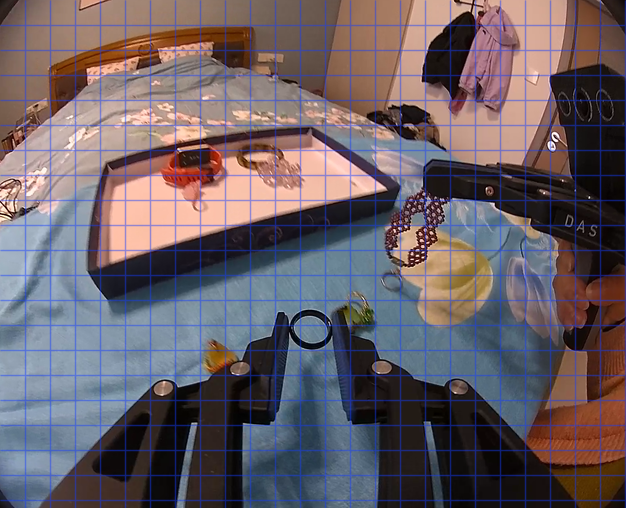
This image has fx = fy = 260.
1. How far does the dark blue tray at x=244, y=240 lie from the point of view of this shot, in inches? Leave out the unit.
7.2
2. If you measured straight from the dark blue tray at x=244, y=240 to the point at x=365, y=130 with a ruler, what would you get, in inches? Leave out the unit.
29.8
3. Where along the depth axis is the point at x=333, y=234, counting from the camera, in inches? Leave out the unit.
9.1
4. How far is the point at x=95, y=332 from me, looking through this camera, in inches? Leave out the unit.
4.7
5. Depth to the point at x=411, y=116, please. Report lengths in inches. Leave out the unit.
57.5
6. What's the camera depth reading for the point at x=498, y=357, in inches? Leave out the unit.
6.3
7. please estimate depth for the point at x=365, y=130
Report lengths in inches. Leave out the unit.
30.8
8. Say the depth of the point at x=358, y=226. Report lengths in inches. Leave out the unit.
9.7
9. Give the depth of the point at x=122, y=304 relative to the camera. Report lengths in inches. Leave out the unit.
5.6
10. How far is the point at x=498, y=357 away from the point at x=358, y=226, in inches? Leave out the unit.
7.1
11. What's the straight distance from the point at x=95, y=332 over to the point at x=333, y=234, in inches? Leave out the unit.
8.3
